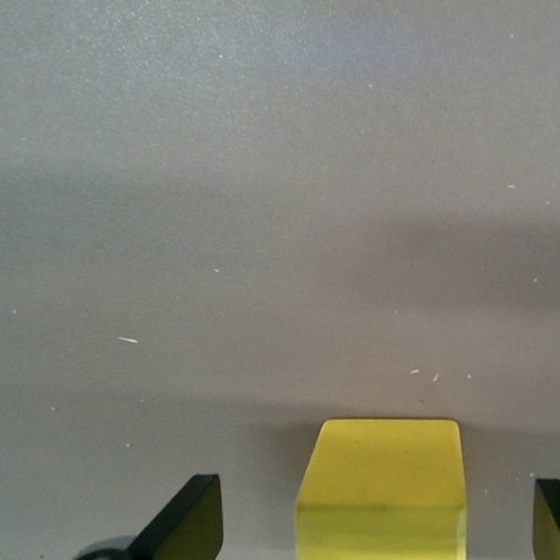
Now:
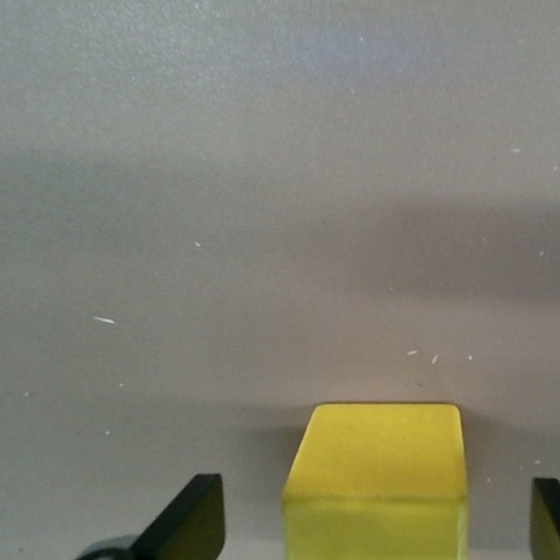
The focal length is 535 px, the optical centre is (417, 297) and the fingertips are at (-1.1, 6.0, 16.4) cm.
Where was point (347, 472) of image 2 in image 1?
[354, 484]
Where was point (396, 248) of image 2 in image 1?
[401, 271]
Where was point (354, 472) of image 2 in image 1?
[360, 484]
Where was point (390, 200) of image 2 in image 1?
[395, 223]
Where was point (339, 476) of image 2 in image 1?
[346, 488]
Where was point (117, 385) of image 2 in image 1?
[138, 401]
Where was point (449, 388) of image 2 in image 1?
[449, 404]
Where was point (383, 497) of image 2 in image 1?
[388, 506]
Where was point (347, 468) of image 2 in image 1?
[354, 480]
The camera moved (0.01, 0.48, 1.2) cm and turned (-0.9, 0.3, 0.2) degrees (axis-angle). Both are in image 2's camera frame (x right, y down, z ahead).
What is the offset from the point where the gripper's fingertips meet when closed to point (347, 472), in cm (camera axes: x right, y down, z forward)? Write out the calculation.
In image 1: (354, 484)
Lens distortion: small
Without the rotation = (354, 484) rotated by (0.9, -0.3, -0.2) degrees = (352, 475)
Shift in x = 352 - 347 = 5 px, too small to triangulate
Depth by eye ~ 14.6 cm
Right of the camera = (x - centre x) * depth / focal length = (347 - 417) * 14.6 / 535 = -1.9 cm
Down from the camera = (y - centre y) * depth / focal length = (472 - 297) * 14.6 / 535 = 4.8 cm
From the fingertips = (right, down, depth) - fingertips = (-1.9, 4.8, 14.6) - (-1.1, 6.0, 16.4) = (-0.8, -1.2, -1.8) cm
Would closing now pinch that exact spot? maybe
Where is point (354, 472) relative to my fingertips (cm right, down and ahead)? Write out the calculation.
In image 1: (360, 484)
Lens distortion: small
Without the rotation = (360, 484) rotated by (0.9, -0.3, -0.2) degrees = (358, 475)
Shift in x = 358 - 354 = 4 px, too small to triangulate
Depth by eye ~ 14.6 cm
Right of the camera = (x - centre x) * depth / focal length = (354 - 417) * 14.6 / 535 = -1.7 cm
Down from the camera = (y - centre y) * depth / focal length = (472 - 297) * 14.6 / 535 = 4.8 cm
From the fingertips = (right, down, depth) - fingertips = (-1.7, 4.8, 14.6) - (-1.1, 6.0, 16.4) = (-0.6, -1.2, -1.8) cm
Would closing now pinch that exact spot? maybe
